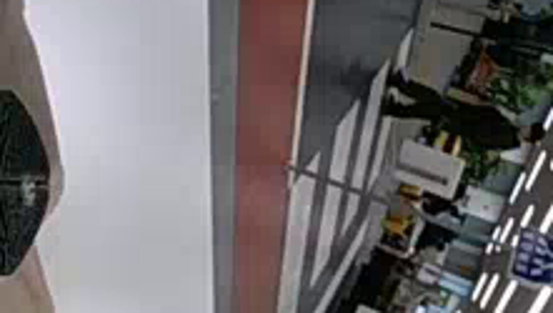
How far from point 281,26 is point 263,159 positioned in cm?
86.4

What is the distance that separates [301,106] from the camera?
385.9 cm

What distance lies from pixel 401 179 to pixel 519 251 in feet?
15.62

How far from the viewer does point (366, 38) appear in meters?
4.93

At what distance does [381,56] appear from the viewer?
18.722ft

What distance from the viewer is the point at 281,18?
9.905 feet

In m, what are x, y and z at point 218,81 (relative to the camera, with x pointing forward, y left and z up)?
(2.503, 0.269, 0.344)

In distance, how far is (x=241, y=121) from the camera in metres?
2.96

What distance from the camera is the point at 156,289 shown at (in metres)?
0.79

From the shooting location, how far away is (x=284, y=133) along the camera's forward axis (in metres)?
3.68

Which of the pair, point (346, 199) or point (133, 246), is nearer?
point (133, 246)

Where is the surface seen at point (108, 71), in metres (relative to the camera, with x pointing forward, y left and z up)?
(0.545, 0.172, 0.087)

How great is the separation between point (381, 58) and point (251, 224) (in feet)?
9.25

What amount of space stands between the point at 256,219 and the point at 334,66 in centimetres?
137.6

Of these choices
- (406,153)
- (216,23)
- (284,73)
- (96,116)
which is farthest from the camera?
(406,153)

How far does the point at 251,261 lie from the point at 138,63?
3.47m

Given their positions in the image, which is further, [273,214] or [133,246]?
[273,214]

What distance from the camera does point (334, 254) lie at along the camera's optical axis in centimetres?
697.7

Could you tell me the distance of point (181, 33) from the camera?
0.64 metres

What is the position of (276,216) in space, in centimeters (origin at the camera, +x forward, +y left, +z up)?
(414.1, 0.7, -46.0)

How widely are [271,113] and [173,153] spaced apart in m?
2.66

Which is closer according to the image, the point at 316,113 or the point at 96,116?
the point at 96,116

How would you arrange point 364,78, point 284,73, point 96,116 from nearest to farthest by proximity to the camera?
point 96,116
point 284,73
point 364,78
